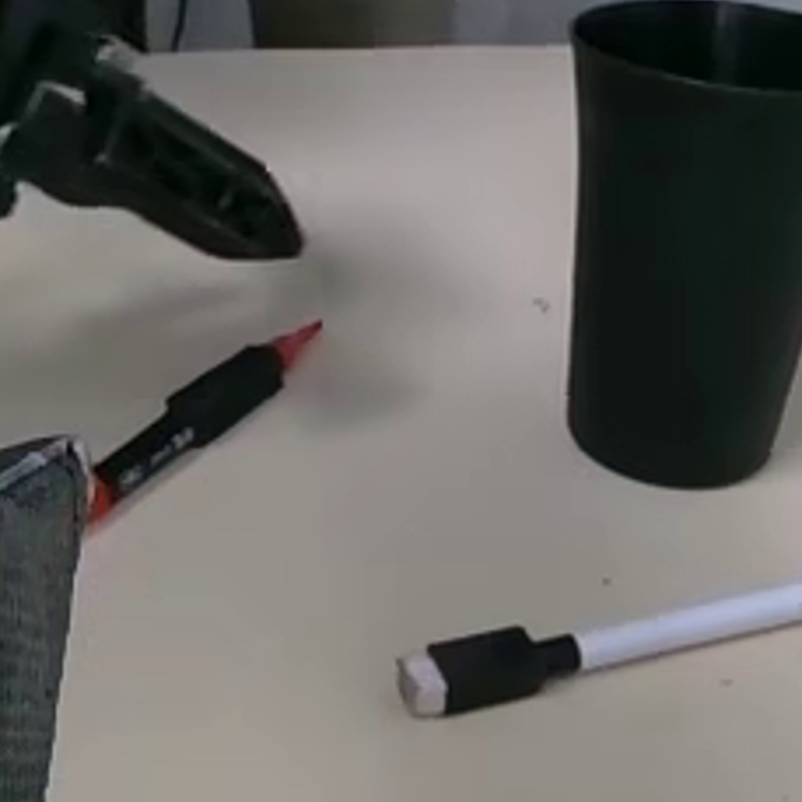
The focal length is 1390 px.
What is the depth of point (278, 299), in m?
0.455
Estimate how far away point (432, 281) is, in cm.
47.1
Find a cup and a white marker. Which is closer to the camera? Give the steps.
Cup: at (688, 236), depth ≈ 32.7 cm
White marker: at (499, 667), depth ≈ 29.1 cm
Depths: 29.1 < 32.7
Closer: white marker
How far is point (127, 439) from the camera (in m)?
0.387
